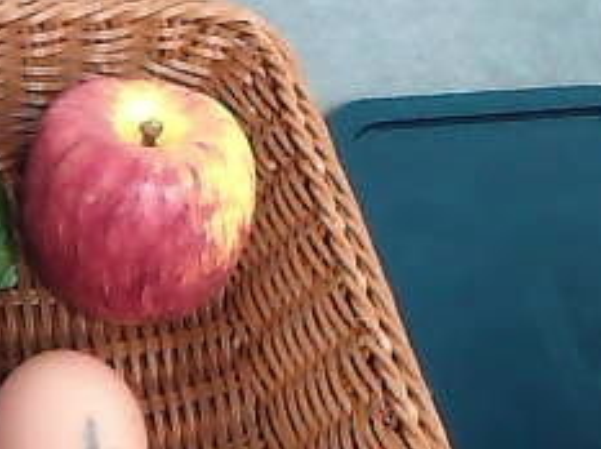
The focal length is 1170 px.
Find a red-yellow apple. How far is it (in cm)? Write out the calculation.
Location: (143, 163)
Edge pixels: (139, 81), (139, 321)
Apparent span = 321 - 81 = 240 px
Actual span ≈ 7.4 cm
Depth = focal length × actual span / apparent span = 1170 × 7.4 / 240 = 36.1 cm
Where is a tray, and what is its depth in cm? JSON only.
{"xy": [589, 347], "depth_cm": 46.1}
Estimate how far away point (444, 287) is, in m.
0.452
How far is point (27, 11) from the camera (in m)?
0.381
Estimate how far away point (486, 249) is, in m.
0.471
